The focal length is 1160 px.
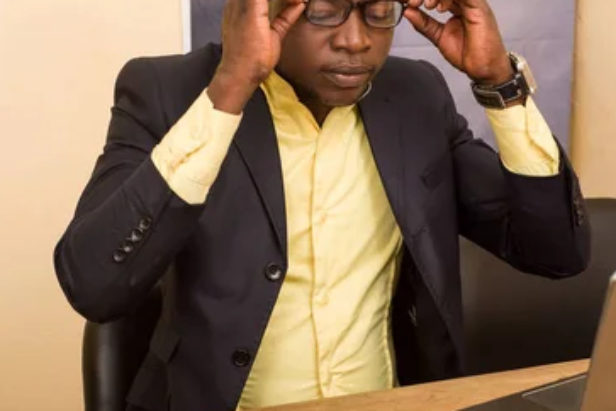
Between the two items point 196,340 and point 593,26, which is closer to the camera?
point 196,340

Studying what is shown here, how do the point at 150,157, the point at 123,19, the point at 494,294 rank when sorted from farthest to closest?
the point at 123,19 > the point at 494,294 > the point at 150,157

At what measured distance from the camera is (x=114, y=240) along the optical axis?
4.66ft

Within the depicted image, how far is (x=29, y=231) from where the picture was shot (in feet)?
8.04

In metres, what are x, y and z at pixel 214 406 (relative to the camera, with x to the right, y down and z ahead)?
(-0.12, 0.26, 1.53)

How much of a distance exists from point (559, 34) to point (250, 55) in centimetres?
146

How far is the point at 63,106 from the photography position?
242 centimetres

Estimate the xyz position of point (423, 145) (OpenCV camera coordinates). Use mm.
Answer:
(169, -88, 1684)

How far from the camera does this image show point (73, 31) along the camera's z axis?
94.0 inches

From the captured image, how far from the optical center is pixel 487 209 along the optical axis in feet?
5.61

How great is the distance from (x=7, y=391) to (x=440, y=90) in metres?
1.26

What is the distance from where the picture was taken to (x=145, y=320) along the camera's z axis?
1604mm

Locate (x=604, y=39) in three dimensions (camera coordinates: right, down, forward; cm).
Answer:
(69, -38, 265)

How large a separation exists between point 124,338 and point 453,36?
0.62 metres

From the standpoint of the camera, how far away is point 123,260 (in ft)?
4.67

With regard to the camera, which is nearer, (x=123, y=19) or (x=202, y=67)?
(x=202, y=67)

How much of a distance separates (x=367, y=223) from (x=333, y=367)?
21 cm

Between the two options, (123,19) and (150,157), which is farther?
(123,19)

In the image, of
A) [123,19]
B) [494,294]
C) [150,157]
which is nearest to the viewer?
[150,157]

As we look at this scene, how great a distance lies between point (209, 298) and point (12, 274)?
3.41 ft

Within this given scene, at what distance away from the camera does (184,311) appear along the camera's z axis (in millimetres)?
1560

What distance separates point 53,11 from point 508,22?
41.0 inches

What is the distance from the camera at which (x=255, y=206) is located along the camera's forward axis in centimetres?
157
